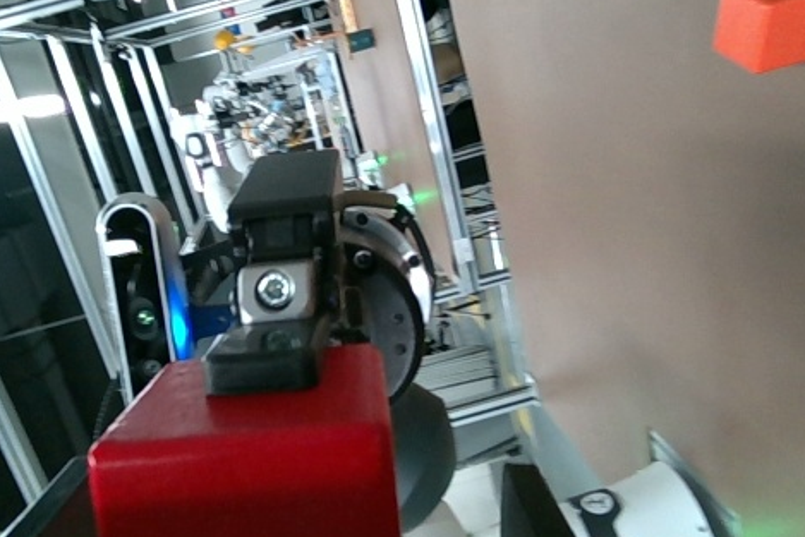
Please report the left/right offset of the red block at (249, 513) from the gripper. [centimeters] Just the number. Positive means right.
-0.8
